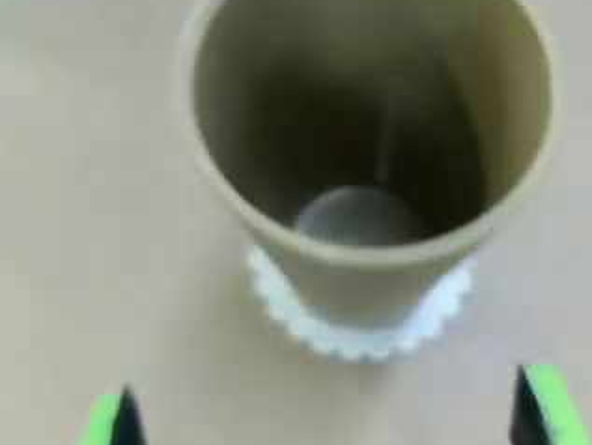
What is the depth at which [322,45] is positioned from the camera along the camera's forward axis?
198 mm

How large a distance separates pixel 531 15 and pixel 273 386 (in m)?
0.191

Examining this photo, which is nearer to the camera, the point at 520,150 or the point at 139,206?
the point at 520,150

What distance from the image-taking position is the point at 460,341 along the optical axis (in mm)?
284

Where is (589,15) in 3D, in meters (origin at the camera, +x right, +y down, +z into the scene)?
(0.157, -0.106, 0.326)

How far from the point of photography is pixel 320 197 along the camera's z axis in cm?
30.2

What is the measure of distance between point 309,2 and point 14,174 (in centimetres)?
20.7

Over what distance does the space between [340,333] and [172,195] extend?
10.0 cm

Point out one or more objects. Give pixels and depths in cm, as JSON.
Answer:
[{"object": "coaster", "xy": [361, 343], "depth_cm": 28.5}]

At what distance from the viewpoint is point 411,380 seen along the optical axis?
28.1cm

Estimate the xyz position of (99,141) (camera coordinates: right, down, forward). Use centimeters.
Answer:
(-9.6, -3.9, 32.1)

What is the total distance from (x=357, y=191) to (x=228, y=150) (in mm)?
132

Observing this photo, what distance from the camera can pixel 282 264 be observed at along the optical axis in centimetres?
17.6

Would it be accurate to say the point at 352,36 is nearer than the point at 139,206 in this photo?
Yes

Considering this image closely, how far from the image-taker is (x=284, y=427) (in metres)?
0.279

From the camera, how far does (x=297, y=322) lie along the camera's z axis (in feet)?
0.950

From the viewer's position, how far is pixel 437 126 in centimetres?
22.9

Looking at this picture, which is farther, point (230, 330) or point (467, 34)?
point (230, 330)
